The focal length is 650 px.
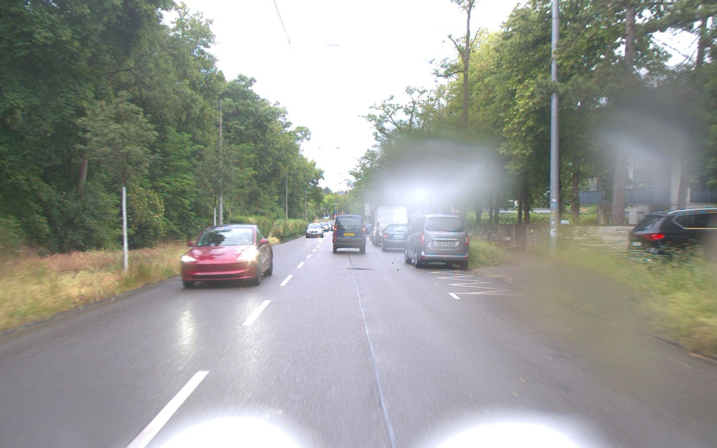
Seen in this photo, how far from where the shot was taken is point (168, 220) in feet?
140

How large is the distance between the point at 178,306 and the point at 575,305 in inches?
293

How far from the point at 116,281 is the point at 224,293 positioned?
2275 millimetres

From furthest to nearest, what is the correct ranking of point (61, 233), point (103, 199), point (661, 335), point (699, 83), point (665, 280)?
point (103, 199), point (61, 233), point (699, 83), point (665, 280), point (661, 335)

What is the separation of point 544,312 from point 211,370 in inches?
265

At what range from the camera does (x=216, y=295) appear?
13612 millimetres

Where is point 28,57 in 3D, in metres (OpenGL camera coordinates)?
(-11.33, 5.43, -22.35)

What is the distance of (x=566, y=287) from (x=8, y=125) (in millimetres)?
19901

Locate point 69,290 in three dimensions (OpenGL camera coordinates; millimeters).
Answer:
(-5404, -1189, -12206)

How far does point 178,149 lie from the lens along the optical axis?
4339cm

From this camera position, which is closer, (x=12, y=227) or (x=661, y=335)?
(x=661, y=335)

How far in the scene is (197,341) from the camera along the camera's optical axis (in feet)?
27.1

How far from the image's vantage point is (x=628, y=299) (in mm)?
11338

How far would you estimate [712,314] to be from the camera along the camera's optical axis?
323 inches

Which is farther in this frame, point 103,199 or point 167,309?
point 103,199

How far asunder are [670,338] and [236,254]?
33.1ft

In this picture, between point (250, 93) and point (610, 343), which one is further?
point (250, 93)

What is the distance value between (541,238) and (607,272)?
15718 mm

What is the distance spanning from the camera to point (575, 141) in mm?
25513

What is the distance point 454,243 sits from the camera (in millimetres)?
21919

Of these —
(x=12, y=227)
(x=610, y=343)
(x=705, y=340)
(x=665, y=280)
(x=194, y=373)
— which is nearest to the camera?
(x=194, y=373)

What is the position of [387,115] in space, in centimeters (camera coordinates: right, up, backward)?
(244, 890, -5589)

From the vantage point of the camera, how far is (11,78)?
21095mm
